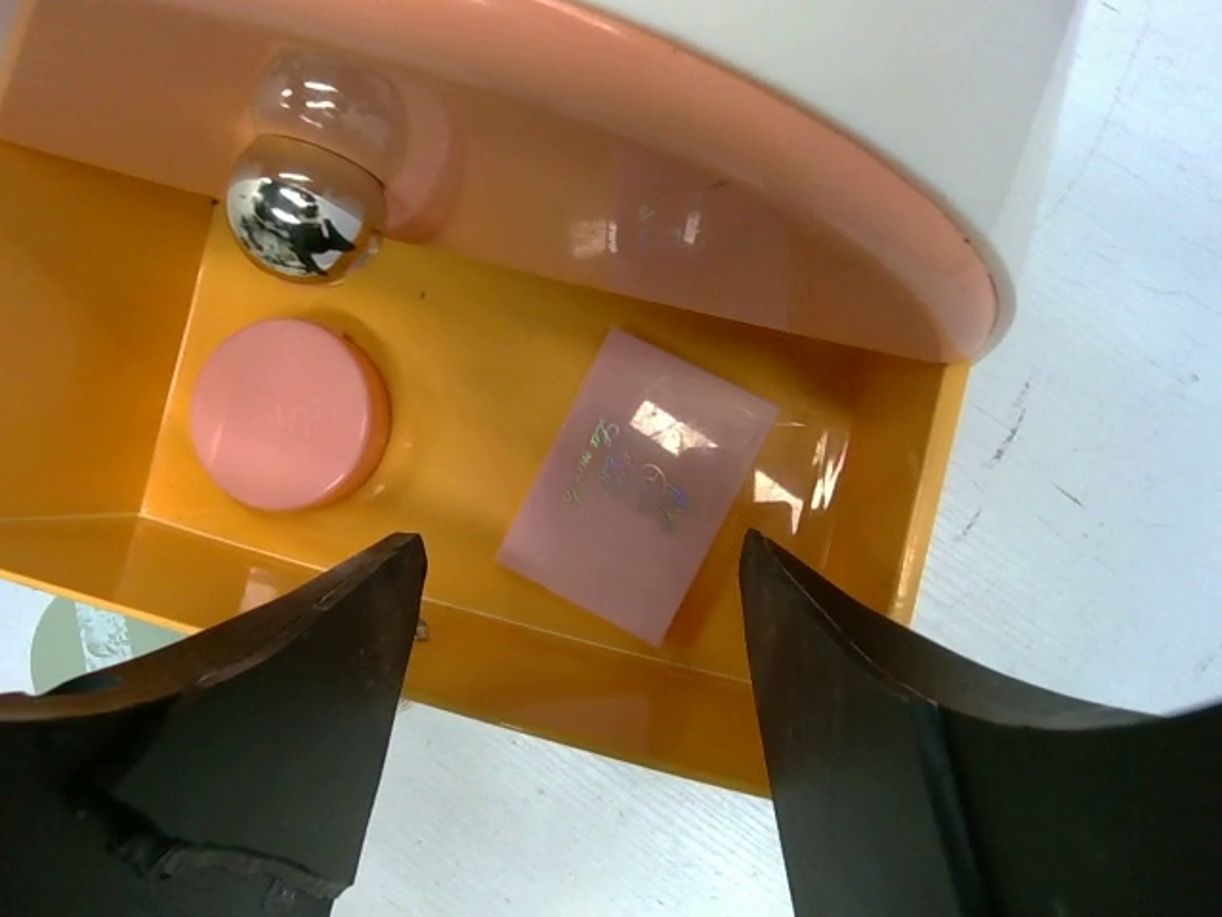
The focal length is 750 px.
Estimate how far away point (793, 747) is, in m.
0.110
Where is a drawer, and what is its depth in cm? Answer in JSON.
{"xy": [573, 669], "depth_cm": 19.0}
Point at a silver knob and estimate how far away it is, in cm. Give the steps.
Location: (302, 214)
Edge pixels: (227, 186), (377, 237)
Size in pixels = √((377 - 227)² + (237 - 186)²) = 158 px
Actual size ≈ 2.2 cm
Depth = focal length · actual size / size in pixels = 750 · 2.2 / 158 = 10.4 cm
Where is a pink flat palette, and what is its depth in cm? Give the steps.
Location: (640, 476)
Edge pixels: (578, 604), (696, 366)
Size in pixels = √((696 - 578)² + (604 - 366)²) = 266 px
Actual size ≈ 7.3 cm
Depth = focal length · actual size / size in pixels = 750 · 7.3 / 266 = 20.6 cm
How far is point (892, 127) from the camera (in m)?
0.080
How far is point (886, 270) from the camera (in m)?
0.099
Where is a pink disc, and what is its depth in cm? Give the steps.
Location: (287, 413)
Edge pixels: (188, 415), (390, 415)
Size in pixels = 390 - 188 = 202 px
Actual size ≈ 5.7 cm
Depth = focal length · actual size / size in pixels = 750 · 5.7 / 202 = 21.2 cm
